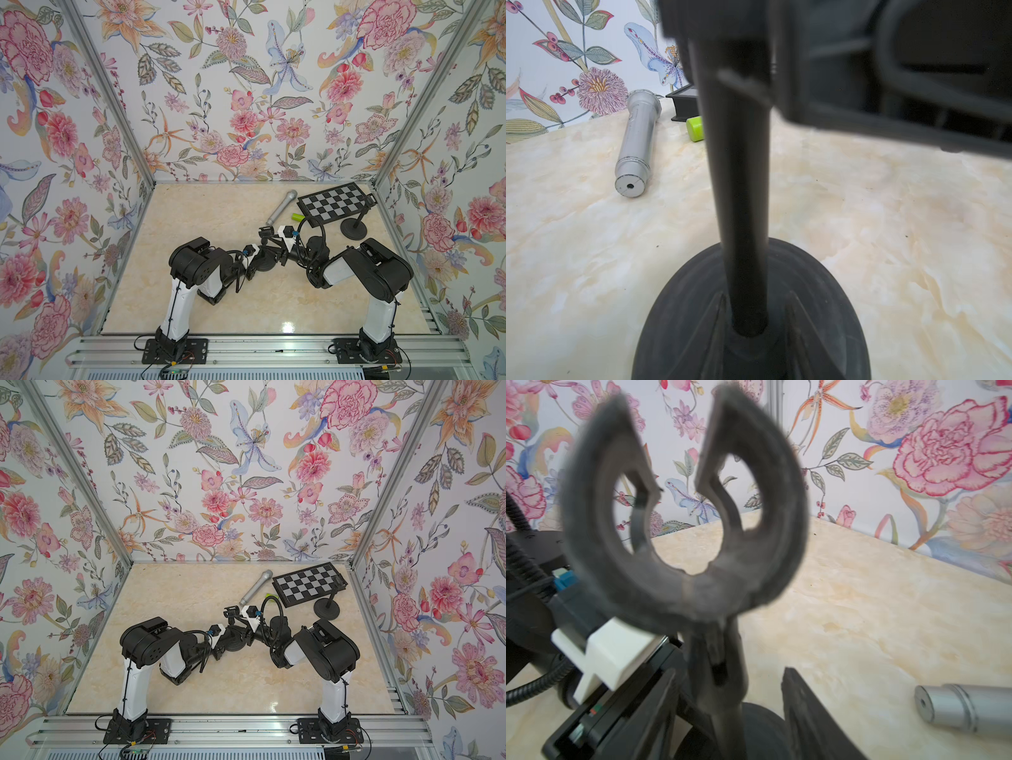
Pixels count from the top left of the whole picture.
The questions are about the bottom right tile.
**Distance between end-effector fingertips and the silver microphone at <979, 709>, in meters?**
0.202m, roughly.

